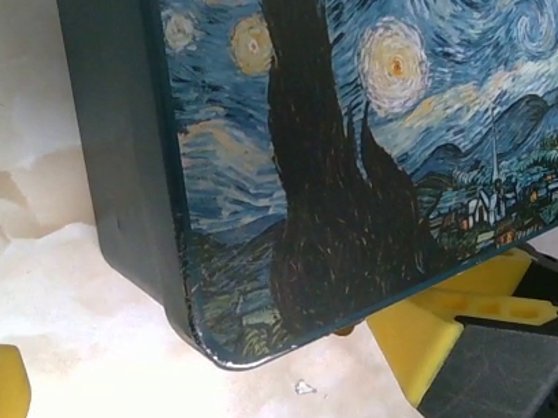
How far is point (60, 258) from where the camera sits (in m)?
0.166

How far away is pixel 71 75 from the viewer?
0.157m

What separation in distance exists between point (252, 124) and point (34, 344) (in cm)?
10.6

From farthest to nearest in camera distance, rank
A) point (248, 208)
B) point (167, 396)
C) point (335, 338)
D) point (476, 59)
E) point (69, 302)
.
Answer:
point (335, 338)
point (167, 396)
point (69, 302)
point (476, 59)
point (248, 208)

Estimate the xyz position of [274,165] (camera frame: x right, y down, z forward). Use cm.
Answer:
(-0.1, -0.9, 11.4)

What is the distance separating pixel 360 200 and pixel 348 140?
0.015 m

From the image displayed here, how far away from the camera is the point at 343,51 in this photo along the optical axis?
0.120 m

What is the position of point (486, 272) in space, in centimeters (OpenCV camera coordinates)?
(8.6, 2.6, 22.3)

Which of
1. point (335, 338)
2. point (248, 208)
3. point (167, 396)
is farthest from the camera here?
point (335, 338)

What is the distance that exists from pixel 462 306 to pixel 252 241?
9.8cm

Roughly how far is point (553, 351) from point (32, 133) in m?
0.168

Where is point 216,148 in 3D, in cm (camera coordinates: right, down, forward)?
(-1.2, -1.2, 10.6)

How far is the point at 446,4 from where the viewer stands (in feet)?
0.446

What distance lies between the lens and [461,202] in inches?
5.93

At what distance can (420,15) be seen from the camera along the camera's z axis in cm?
13.1

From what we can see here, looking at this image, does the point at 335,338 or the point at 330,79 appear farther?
the point at 335,338

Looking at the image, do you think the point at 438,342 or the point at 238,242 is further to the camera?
the point at 438,342

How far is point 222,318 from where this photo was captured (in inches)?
4.45

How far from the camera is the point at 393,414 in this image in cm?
26.4

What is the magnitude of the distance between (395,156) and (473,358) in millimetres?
78

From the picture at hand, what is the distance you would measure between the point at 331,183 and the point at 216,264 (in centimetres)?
3.3

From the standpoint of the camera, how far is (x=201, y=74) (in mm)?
102

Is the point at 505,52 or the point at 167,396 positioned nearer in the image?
the point at 505,52
